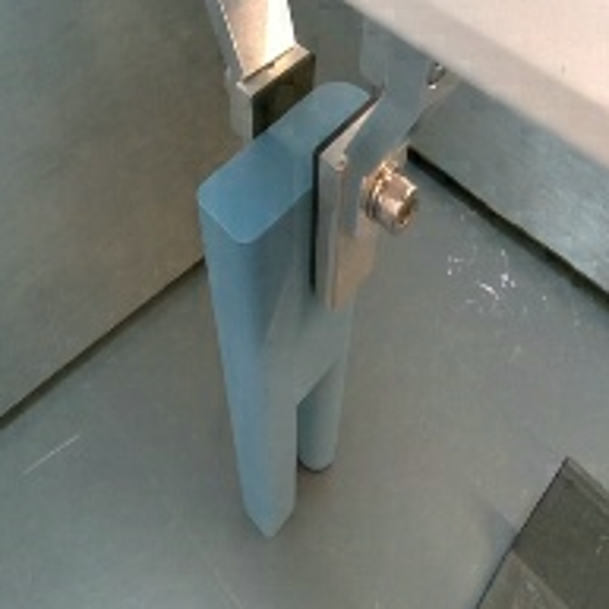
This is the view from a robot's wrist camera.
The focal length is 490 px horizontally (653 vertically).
**Question:** distance camera the spot at pixel (216, 162)
A: 0.147 metres
B: 0.309 metres
**Answer:** B

**Question:** What depth would a depth sensor at the camera report for the spot at pixel (298, 310)?
A: 0.231 metres
B: 0.514 metres
C: 0.155 metres
D: 0.345 metres
**Answer:** C

**Question:** Judging by depth only, is the spot at pixel (399, 465) nearer to the viewer than the spot at pixel (579, 500)?
A: No
B: Yes
**Answer:** A

**Question:** distance between the spot at pixel (298, 310) and the spot at pixel (579, 500)?
A: 0.224 metres
B: 0.146 metres
**Answer:** B

